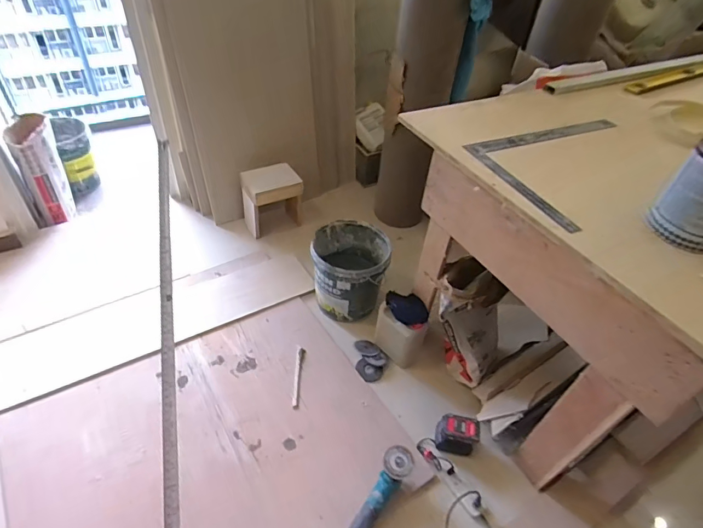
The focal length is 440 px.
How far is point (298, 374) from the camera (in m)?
1.601
